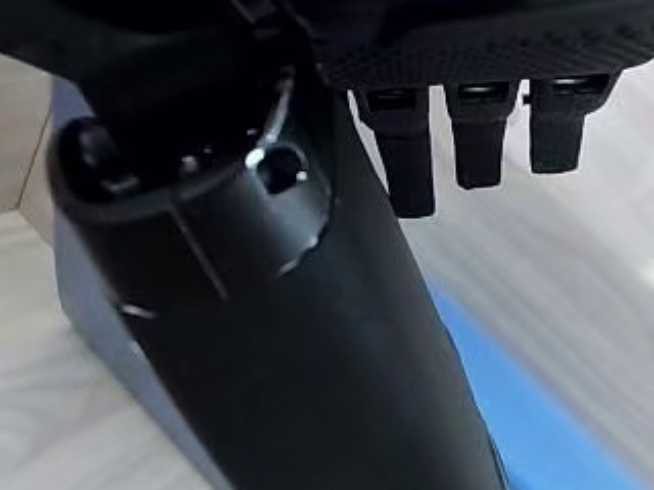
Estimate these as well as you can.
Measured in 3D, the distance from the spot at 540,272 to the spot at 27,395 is 25.7 centimeters.
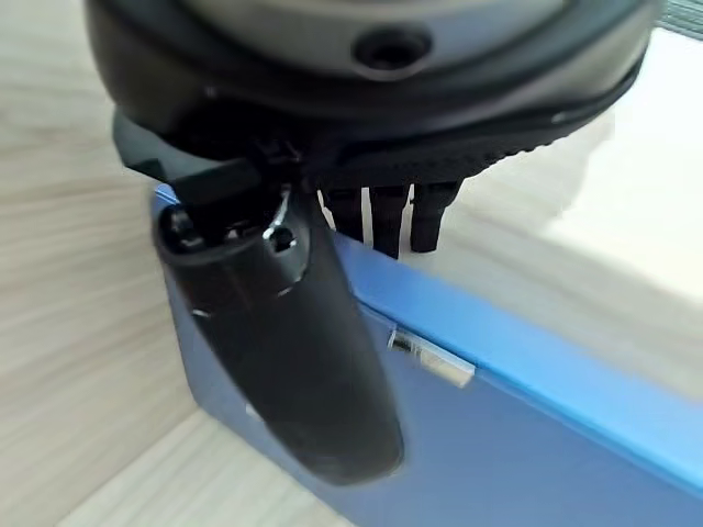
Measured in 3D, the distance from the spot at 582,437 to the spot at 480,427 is 3.0 centimeters.
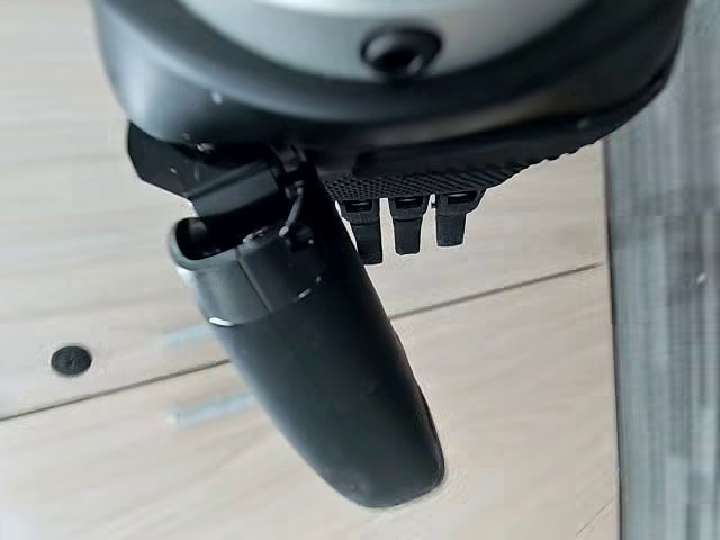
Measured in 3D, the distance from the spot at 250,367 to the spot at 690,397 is 77.5 centimeters.
